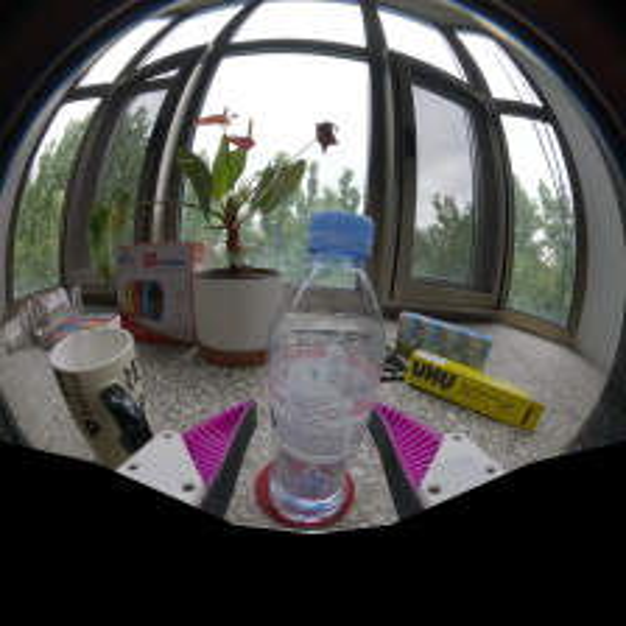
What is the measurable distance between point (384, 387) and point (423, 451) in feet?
0.99

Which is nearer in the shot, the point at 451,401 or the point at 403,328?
the point at 451,401

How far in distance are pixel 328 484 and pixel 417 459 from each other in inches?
2.96

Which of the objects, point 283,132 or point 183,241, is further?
point 283,132

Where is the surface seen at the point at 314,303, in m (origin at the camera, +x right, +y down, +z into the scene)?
(0.000, -0.004, 0.101)

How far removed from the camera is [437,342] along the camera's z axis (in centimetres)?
43.1

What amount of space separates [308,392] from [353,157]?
2.703 feet

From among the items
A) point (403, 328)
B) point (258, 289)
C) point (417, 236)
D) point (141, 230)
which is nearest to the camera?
point (258, 289)

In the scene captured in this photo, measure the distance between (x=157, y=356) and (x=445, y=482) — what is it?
480mm

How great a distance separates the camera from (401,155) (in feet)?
2.01

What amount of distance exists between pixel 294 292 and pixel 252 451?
20.1cm

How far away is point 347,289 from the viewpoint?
10.2 cm

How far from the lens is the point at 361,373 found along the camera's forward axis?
10.3 centimetres

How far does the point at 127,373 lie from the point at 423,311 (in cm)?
84.1

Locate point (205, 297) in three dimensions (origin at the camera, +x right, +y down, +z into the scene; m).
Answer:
(-0.173, -0.023, 0.365)

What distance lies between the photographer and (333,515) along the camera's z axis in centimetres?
14.8

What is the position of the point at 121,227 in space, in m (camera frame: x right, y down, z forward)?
(-0.449, -0.197, 0.408)

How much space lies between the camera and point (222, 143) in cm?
40.4

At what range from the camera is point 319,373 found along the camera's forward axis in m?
0.10

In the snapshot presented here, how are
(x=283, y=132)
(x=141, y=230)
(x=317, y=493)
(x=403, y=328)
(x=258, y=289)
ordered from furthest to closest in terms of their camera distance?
(x=283, y=132) > (x=141, y=230) > (x=403, y=328) > (x=258, y=289) > (x=317, y=493)

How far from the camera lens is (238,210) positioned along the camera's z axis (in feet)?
1.33

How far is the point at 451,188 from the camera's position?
725mm

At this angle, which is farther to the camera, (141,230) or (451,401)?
(141,230)
